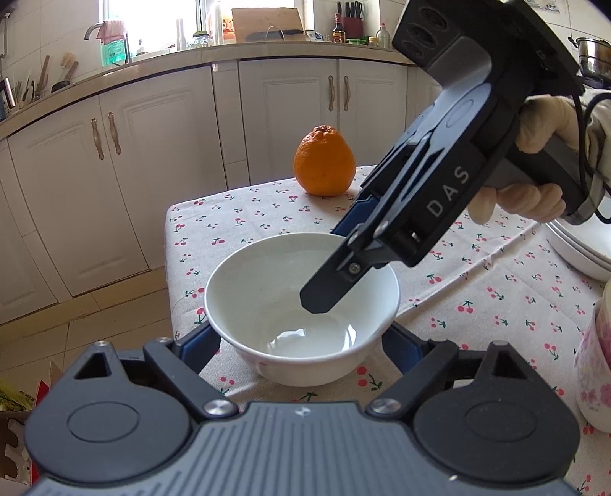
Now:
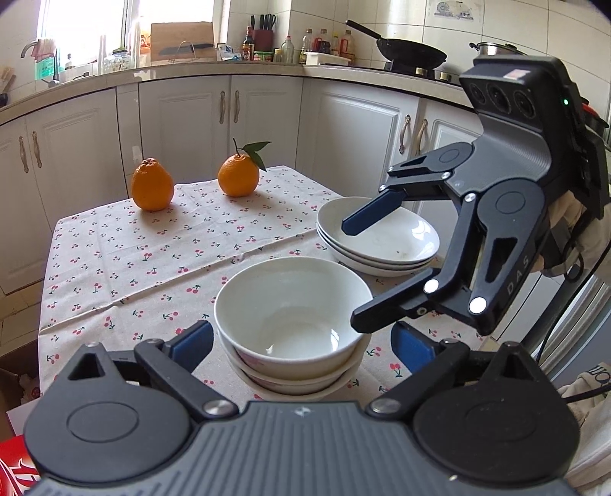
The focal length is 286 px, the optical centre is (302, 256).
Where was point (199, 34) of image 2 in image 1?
[285, 19]
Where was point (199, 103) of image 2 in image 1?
[307, 87]
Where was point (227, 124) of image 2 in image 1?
[336, 112]
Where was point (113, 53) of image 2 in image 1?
[194, 37]
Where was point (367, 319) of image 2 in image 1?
moved
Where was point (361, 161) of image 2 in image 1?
hidden
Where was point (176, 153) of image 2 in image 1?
[283, 141]
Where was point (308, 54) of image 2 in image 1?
hidden
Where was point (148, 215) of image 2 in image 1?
[323, 202]
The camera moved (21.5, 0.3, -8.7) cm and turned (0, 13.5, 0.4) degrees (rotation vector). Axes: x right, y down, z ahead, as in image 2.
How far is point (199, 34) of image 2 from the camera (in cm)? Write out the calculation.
Match in image 1: (285, 19)
Lens distortion: too large to triangulate
Depth ~ 109.8 cm
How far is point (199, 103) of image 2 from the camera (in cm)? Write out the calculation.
Match in image 1: (307, 87)
Lens distortion: too large to triangulate
Depth ~ 96.6 cm
